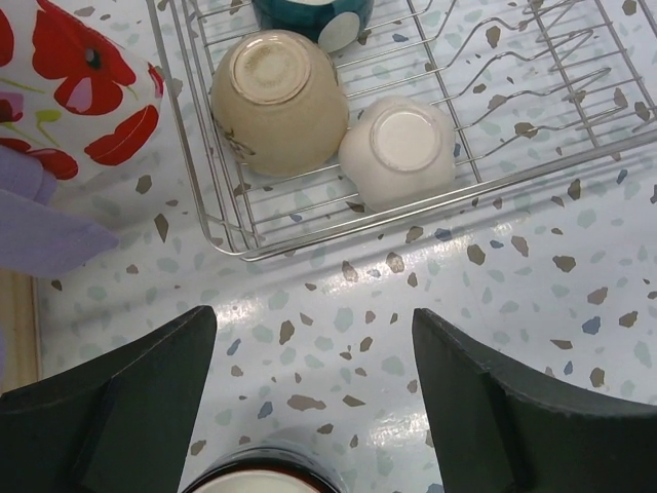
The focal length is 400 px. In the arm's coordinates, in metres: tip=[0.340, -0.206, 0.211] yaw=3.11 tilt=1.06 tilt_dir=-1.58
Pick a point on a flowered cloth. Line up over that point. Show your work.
Flowered cloth: at (80, 98)
Spot straight below the gripper: (331, 329)
Offset right in the image ≈ -0.127 m
Offset up in the image ≈ 0.114 m
Image right, in the arm's axes = (cos(yaw), sin(yaw)) = (cos(3.11), sin(3.11)) = (-1.000, 0.032)
Image up, in the arm's axes = (-sin(yaw), cos(yaw)) = (-0.032, -1.000)
Move = offset right × image right + offset up × image up = -0.127 × (-1.000, 0.032) + 0.114 × (-0.032, -1.000) = (0.123, -0.118) m
Target = tip + move = (0.340, -0.206) + (0.123, -0.118) = (0.463, -0.324) m
Length of the move = √(0.123² + (-0.118)²) = 0.170 m
Already lined up (within 0.02 m)? 0.170 ≥ 0.02, so no
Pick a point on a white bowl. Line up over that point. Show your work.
White bowl: at (395, 153)
Spot straight below the gripper: (331, 329)
Offset right in the image ≈ 0.050 m
Offset up in the image ≈ 0.127 m
Image right, in the arm's axes = (cos(yaw), sin(yaw)) = (cos(3.11), sin(3.11)) = (-1.000, 0.032)
Image up, in the arm's axes = (-sin(yaw), cos(yaw)) = (-0.032, -1.000)
Move = offset right × image right + offset up × image up = 0.050 × (-1.000, 0.032) + 0.127 × (-0.032, -1.000) = (-0.054, -0.125) m
Target = tip + move = (0.340, -0.206) + (-0.054, -0.125) = (0.286, -0.331) m
Length of the move = √((-0.054)² + (-0.125)²) = 0.136 m
Already lined up (within 0.02 m)? 0.136 ≥ 0.02, so no
